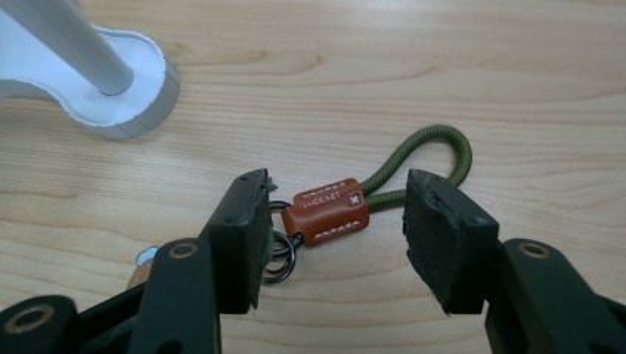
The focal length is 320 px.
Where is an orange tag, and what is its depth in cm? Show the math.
Pixel: (327, 214)
Endpoints: (286, 226), (364, 200)
Span in pixels = √((364 − 286)² + (226 − 200)²) = 82 px
Real span ≈ 3.9 cm
Depth = focal length × real span / span in pixels = 320 × 3.9 / 82 = 15.2 cm
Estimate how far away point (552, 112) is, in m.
0.176
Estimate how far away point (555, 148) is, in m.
0.170
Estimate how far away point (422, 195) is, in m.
0.087
